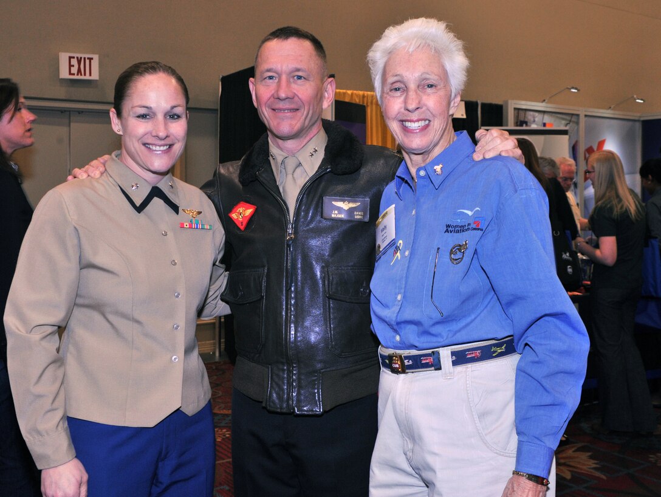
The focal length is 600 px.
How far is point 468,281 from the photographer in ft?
4.38

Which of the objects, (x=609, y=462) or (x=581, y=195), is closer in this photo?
(x=609, y=462)

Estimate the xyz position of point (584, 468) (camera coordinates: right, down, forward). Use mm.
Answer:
(1520, 1320, 3592)

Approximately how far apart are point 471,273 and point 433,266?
0.09 m

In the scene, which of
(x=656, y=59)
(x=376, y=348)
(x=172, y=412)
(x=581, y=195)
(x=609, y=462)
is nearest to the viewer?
(x=172, y=412)

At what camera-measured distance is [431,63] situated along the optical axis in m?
1.50

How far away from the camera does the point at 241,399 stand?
6.10 feet

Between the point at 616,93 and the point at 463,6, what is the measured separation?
11.3 ft

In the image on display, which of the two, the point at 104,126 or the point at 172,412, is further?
the point at 104,126

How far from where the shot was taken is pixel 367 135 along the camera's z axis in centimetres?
727

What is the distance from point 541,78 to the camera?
9.30 m

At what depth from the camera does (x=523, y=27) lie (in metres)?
9.09

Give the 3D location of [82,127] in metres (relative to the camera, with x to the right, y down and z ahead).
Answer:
(-2.60, -1.27, 6.28)

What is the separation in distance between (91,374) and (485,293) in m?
0.98

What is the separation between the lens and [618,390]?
4.12 meters

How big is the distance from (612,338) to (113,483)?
11.9ft

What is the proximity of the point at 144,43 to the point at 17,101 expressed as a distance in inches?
147

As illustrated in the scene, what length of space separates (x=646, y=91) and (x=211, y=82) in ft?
25.8

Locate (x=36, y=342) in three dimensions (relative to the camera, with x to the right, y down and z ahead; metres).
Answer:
(-0.69, 0.22, 1.41)

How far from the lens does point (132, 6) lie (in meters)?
6.31

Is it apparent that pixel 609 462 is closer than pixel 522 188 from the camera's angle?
No

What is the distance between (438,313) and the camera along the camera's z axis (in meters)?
1.35

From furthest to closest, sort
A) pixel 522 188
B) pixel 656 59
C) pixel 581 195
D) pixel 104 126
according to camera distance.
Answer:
pixel 656 59, pixel 581 195, pixel 104 126, pixel 522 188
